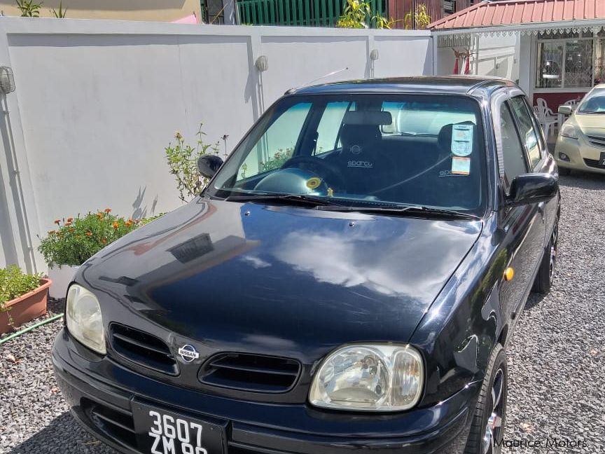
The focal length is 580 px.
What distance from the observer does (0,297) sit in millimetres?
4164

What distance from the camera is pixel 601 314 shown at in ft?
14.6

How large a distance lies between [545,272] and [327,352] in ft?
11.0

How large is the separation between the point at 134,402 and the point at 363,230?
1.23 metres

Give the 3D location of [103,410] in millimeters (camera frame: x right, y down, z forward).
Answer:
(-806, 741, 2326)

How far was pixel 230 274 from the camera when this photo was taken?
2.34m

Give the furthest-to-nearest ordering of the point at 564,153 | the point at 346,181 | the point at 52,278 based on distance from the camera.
1. the point at 564,153
2. the point at 52,278
3. the point at 346,181

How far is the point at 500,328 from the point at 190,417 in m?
1.41

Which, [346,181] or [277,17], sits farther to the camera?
[277,17]

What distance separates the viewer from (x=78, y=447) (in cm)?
296

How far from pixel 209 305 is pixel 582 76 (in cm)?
1753

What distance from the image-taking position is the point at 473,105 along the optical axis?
10.5ft

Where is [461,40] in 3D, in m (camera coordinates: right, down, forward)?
(3.79, -4.42, 13.69)

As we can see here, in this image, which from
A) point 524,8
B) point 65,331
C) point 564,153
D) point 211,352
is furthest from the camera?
point 524,8

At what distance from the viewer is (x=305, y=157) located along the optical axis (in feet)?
11.4

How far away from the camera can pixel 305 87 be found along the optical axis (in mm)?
3793

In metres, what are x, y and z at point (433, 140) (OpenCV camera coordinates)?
(0.73, -0.48, 3.19)

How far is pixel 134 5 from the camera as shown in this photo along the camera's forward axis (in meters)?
9.71

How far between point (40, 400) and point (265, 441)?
213cm

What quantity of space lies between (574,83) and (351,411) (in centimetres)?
1748

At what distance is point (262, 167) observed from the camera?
3570 millimetres

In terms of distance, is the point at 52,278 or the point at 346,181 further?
the point at 52,278

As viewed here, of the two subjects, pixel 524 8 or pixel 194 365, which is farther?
pixel 524 8
